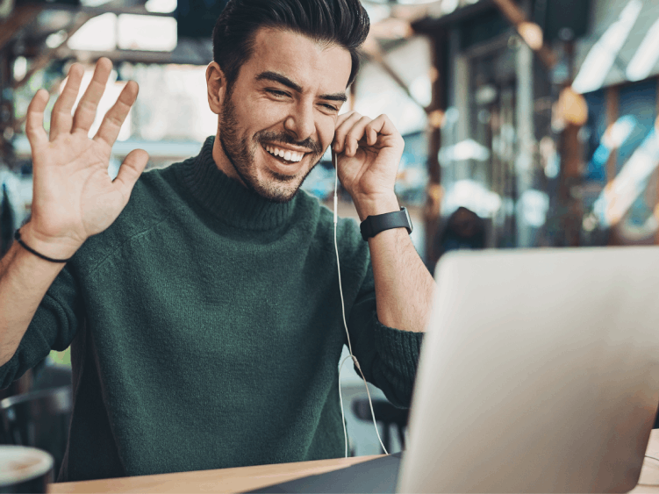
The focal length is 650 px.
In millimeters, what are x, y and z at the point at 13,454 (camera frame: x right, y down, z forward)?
(-603, 396, 1253)

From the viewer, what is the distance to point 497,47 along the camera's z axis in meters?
7.57

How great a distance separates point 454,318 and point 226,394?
0.77 m

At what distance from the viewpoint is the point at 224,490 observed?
85 centimetres

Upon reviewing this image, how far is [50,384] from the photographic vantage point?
278 centimetres

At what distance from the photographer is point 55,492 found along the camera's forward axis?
0.84m

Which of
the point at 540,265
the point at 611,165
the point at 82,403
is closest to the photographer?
the point at 540,265

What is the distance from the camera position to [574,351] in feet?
2.11

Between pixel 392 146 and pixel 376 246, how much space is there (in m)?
0.24

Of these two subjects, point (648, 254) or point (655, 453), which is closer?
point (648, 254)

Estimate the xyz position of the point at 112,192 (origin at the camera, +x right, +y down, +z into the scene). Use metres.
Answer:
(-0.34, -0.09, 1.03)

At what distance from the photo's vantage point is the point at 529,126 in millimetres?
6991

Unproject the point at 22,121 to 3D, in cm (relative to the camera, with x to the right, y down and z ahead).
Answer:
(-400, -163, 854)

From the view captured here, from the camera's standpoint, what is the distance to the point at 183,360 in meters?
1.20

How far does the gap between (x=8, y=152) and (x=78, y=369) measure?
7392 mm

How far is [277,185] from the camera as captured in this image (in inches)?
50.2

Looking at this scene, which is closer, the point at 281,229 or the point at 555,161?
the point at 281,229

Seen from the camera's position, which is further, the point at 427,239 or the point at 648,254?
the point at 427,239

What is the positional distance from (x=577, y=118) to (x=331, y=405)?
5.16 m

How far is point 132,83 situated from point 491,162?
735 cm

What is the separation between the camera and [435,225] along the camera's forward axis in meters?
8.17

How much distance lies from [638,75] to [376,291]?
17.2ft

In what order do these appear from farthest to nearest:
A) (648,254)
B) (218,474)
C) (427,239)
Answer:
(427,239) > (218,474) > (648,254)
